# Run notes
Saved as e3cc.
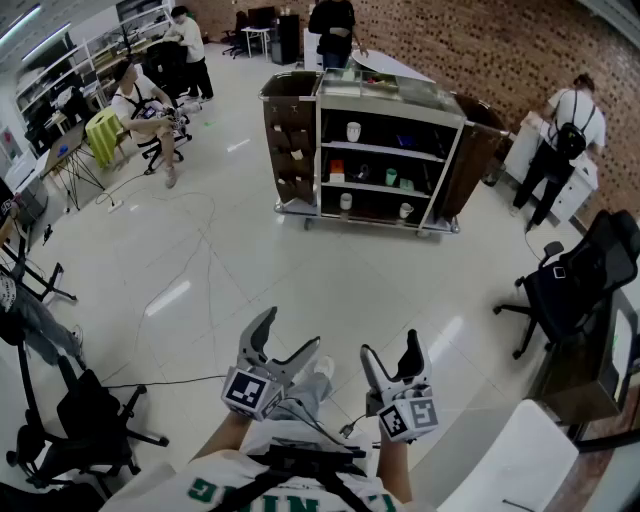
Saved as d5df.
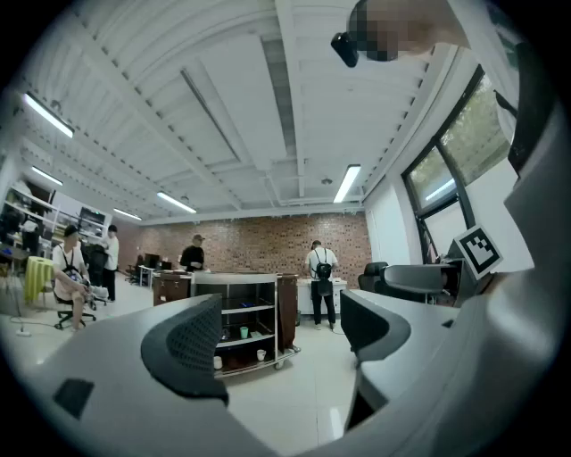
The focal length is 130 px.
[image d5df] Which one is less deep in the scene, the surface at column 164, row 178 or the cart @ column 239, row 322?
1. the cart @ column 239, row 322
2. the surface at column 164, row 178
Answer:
1.
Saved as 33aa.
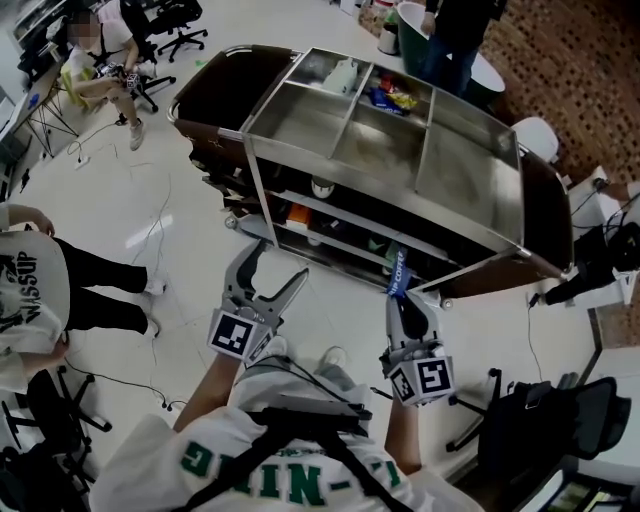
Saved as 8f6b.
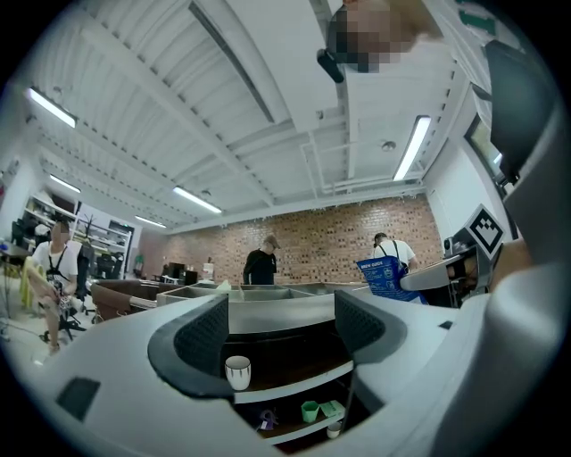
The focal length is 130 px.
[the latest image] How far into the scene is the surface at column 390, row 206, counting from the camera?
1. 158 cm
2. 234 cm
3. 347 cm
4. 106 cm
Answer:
2.
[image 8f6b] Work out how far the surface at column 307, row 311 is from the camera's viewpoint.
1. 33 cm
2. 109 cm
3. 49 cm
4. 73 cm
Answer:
1.
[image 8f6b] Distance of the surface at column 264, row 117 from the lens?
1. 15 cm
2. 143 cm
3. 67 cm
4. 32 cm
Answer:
2.
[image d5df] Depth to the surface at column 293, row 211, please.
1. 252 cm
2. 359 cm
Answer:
2.
